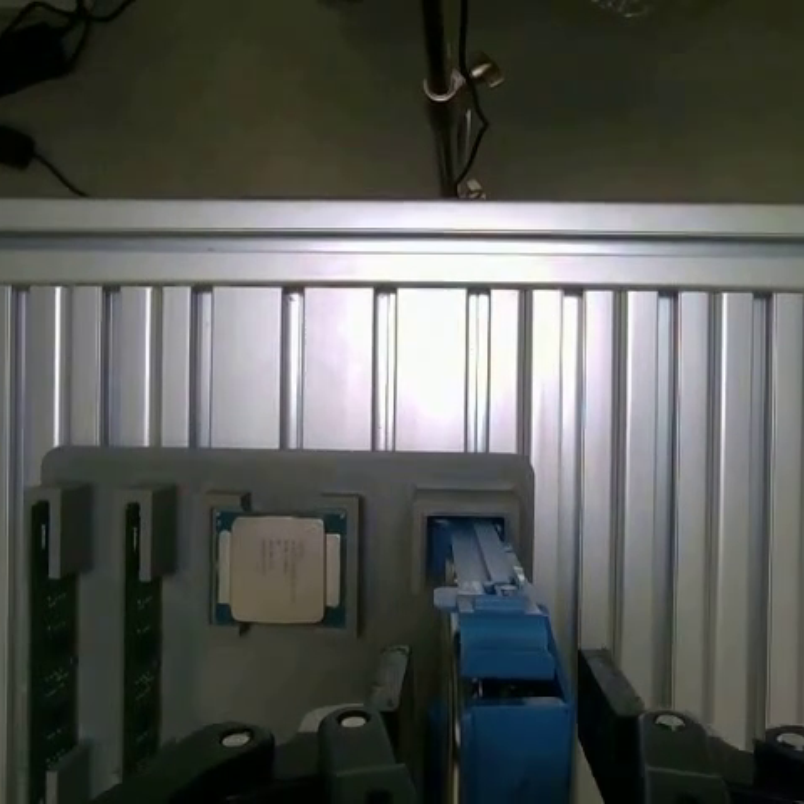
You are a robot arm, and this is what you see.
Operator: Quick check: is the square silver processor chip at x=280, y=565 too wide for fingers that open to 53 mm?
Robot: No.
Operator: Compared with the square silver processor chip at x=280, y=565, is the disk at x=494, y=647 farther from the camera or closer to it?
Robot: Closer.
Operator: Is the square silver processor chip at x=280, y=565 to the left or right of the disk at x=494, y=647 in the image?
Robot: Left.
